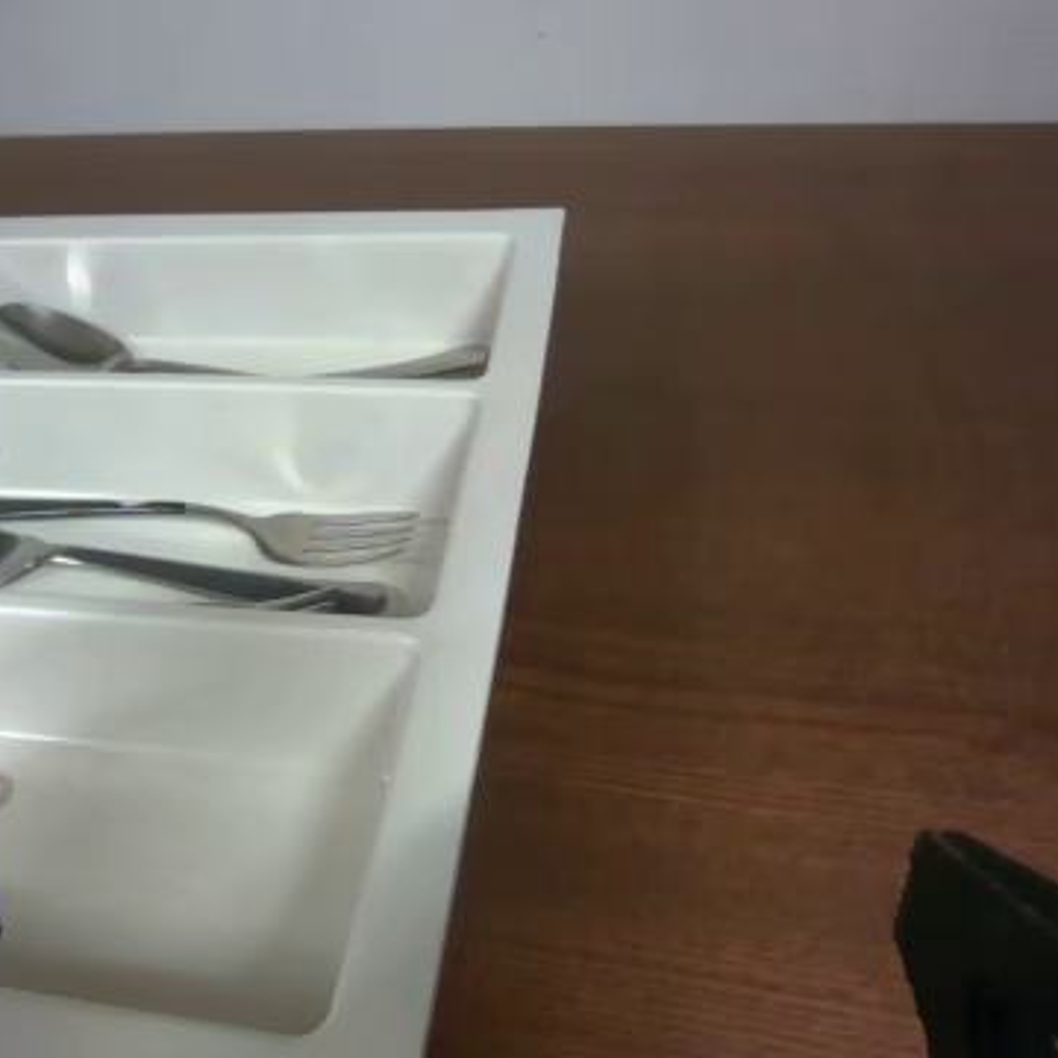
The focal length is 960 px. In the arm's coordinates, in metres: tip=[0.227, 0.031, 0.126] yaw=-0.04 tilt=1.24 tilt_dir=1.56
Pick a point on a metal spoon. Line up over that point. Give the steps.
Metal spoon: pixel (42, 339)
Going straight down, the gripper lands: below the image
Error right in the image ~ -0.180 m
Error up in the image ~ 0.301 m
Image right, in the arm's axes = (cos(yaw), sin(yaw)) = (cos(-0.04), sin(-0.04)) = (0.999, -0.040)
Image up, in the arm's axes = (-sin(yaw), cos(yaw)) = (0.040, 0.999)
Move = error right * image right + error up * image up = -0.180 * (0.999, -0.040) + 0.301 * (0.040, 0.999) = (-0.168, 0.308) m
Goal = tip + move = (0.227, 0.031) + (-0.168, 0.308) = (0.059, 0.339) m
Distance to move = sqrt((-0.168)**2 + 0.308**2) = 0.351 m
Lined up before the move (within 0.02 m)? 0.351 >= 0.02, so no
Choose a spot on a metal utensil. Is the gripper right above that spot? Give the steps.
Metal utensil: pixel (298, 539)
Going straight down, the gripper lands: below the image
Error right in the image ~ -0.061 m
Error up in the image ~ 0.191 m
Image right, in the arm's axes = (cos(yaw), sin(yaw)) = (cos(-0.04), sin(-0.04)) = (0.999, -0.040)
Image up, in the arm's axes = (-sin(yaw), cos(yaw)) = (0.040, 0.999)
Move = error right * image right + error up * image up = -0.061 * (0.999, -0.040) + 0.191 * (0.040, 0.999) = (-0.053, 0.193) m
Goal = tip + move = (0.227, 0.031) + (-0.053, 0.193) = (0.174, 0.224) m
Distance to move = sqrt((-0.053)**2 + 0.193**2) = 0.200 m
Lined up (within 0.02 m)? 0.200 >= 0.02, so no
